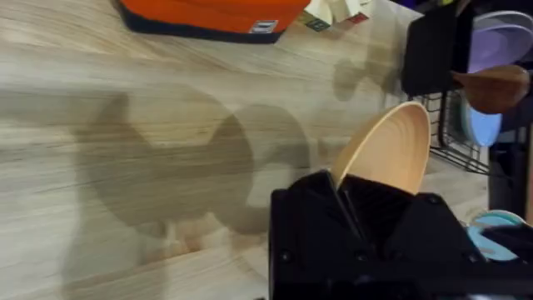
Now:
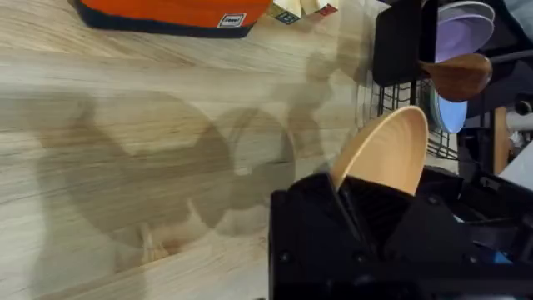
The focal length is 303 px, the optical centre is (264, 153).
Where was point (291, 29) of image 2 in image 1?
[321, 36]
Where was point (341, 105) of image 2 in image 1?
[368, 113]
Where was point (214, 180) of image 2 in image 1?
[237, 181]
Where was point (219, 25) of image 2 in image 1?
[251, 31]
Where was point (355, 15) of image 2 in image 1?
[386, 23]
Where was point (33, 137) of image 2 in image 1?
[74, 131]
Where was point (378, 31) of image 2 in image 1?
[410, 39]
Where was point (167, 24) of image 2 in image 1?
[202, 29]
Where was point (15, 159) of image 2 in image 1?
[57, 151]
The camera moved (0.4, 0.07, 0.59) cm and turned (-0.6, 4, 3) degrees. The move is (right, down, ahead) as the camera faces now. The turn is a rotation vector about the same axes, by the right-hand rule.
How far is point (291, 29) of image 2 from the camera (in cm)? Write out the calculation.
Match in image 1: (321, 36)
Lens distortion: small
With the camera's turn undone = (321, 36) rotated by (0.6, -4, -3) degrees = (293, 31)
Disparity in x = 293 - 291 = 2 px, too small to triangulate
Depth ~ 49.4 cm
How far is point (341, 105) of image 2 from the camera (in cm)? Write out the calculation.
Match in image 1: (368, 113)
Lens distortion: small
With the camera's turn undone = (368, 113) rotated by (0.6, -4, -3) degrees = (343, 106)
Disparity in x = 343 - 341 = 2 px, too small to triangulate
Depth ~ 57.3 cm
